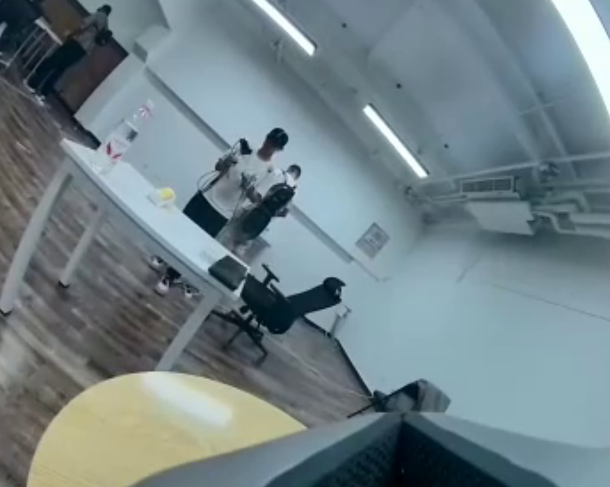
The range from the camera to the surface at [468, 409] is 2.09 m.
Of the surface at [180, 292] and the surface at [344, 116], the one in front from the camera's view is the surface at [180, 292].
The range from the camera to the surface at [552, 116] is 1.92 m.
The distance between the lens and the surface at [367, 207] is 5.36 m.
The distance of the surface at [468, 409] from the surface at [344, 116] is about 5.08 m.
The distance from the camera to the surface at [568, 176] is 2.11 m.
